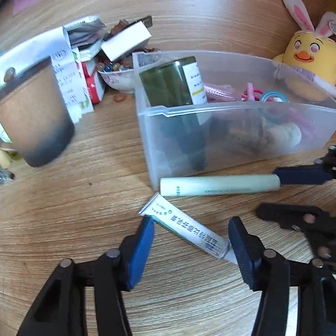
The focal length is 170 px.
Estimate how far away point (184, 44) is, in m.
0.26
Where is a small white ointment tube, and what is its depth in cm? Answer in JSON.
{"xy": [189, 229], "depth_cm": 12.0}
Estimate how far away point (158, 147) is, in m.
0.11
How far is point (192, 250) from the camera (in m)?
0.12
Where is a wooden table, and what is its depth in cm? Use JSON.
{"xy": [81, 170], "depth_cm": 15.1}
